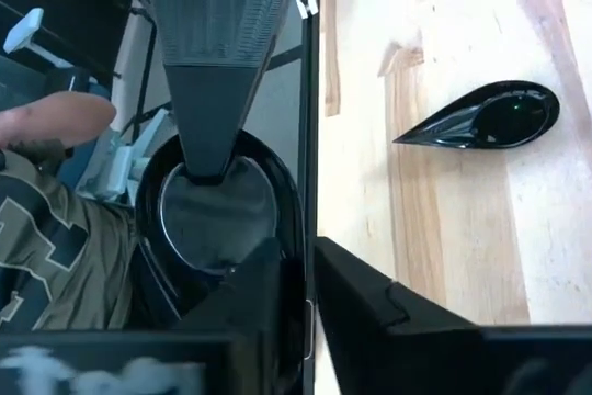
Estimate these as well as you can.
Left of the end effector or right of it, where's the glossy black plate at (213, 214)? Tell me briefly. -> Left, no doubt.
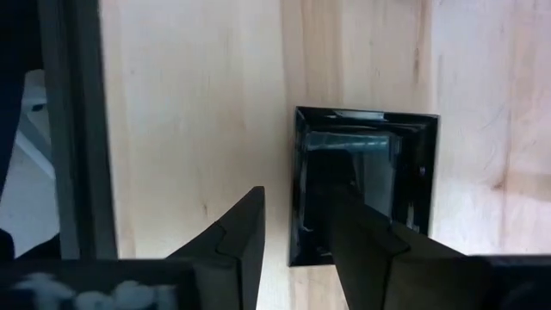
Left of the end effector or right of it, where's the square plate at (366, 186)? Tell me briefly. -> Right, no doubt.
